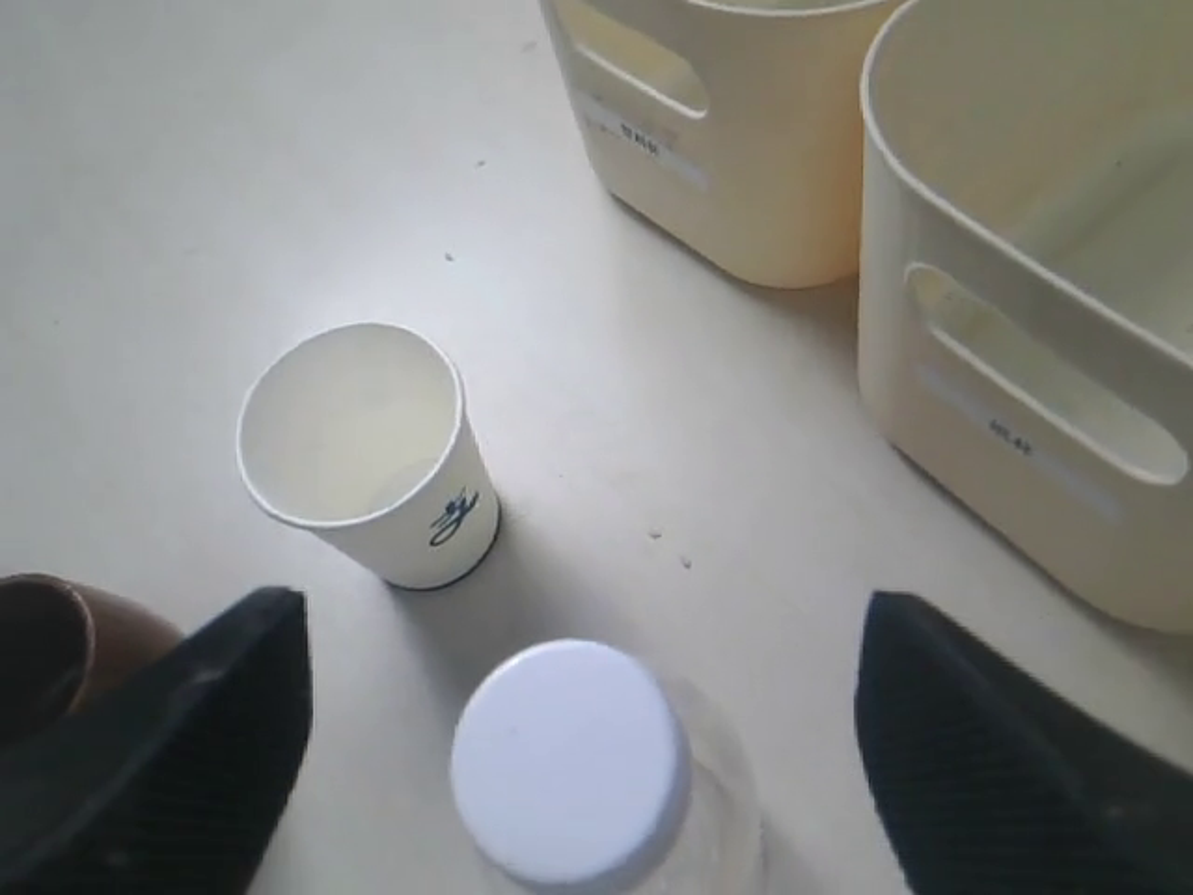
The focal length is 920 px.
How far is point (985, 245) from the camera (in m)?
0.212
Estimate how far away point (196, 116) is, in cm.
52.2
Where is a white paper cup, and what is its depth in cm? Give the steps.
Location: (358, 455)
Endpoints: (262, 379), (498, 511)
Span in pixels = sqrt((498 - 262)^2 + (511 - 379)^2) = 270 px
True span ≈ 9.4 cm
Depth = focal length * true span / span in pixels = 920 * 9.4 / 270 = 32.0 cm
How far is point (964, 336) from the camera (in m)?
0.356
